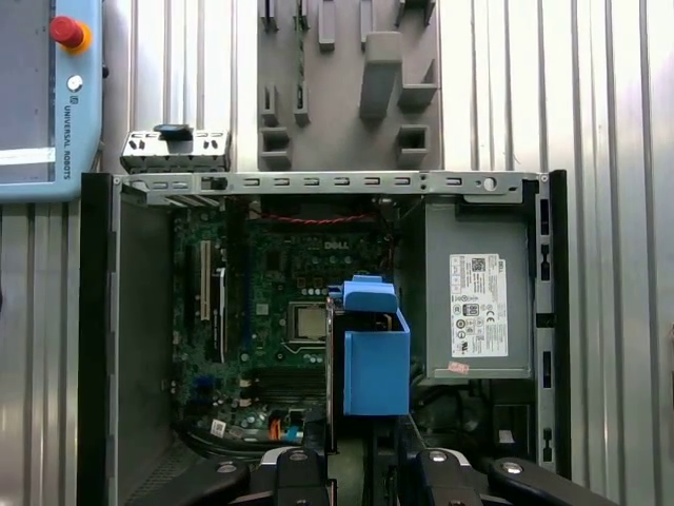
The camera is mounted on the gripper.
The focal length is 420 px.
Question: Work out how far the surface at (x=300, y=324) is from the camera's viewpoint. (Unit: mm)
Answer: 451 millimeters.

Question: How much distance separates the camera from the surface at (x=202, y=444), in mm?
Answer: 387 millimeters.

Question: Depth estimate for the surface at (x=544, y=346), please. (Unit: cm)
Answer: 30.3 centimeters.

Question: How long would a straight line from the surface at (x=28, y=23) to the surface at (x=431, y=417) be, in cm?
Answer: 62.4 centimeters.

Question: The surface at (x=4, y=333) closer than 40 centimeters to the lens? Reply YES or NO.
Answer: NO.

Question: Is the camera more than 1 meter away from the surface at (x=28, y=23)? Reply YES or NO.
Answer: NO.

